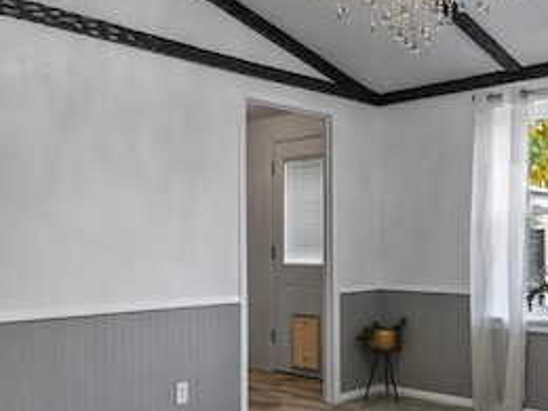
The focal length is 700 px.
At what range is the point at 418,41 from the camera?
14.7 feet

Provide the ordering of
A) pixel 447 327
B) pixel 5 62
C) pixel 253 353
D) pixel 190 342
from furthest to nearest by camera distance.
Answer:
pixel 253 353, pixel 447 327, pixel 190 342, pixel 5 62

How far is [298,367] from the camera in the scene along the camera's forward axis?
253 inches

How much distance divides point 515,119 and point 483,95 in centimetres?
29

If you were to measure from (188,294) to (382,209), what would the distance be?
6.37 feet

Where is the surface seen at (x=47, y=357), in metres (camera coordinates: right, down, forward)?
(-1.14, 0.79, 3.73)

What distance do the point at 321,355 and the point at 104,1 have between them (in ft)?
11.6

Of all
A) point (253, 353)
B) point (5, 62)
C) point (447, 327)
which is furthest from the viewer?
point (253, 353)

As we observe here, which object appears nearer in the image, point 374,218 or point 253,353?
point 374,218

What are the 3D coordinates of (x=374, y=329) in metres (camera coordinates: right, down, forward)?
(0.78, 0.96, 5.27)

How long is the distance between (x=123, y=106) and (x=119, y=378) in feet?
4.97

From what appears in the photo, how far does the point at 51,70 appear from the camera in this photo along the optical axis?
3809 mm

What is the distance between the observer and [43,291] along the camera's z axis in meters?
3.73

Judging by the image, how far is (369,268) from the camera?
18.0ft

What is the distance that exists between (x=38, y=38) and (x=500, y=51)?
2755 millimetres

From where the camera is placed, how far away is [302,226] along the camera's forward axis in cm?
649

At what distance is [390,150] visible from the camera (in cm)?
552

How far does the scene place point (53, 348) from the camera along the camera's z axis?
3.76 meters

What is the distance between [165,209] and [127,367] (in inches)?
36.5

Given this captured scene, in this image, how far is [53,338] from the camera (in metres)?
3.76

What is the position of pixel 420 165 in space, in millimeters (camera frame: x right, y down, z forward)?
(1144, -308, 5300)

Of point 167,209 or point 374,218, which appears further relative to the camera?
point 374,218

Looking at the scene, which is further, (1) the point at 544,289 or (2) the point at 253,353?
(2) the point at 253,353
